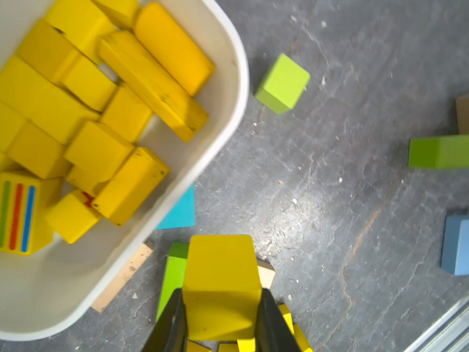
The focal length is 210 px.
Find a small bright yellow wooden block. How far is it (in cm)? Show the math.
Position in the image: (142, 171)
Edge pixels: (106, 216), (156, 155)
Apparent size = √((156 - 106)² + (216 - 155)²) = 79 px
Actual size ≈ 6.0 cm
Distance from the camera = focal length × actual size / apparent size = 210 × 6.0 / 79 = 15.9 cm
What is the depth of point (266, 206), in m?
0.21
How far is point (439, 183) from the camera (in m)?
0.23
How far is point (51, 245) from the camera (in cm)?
19.2
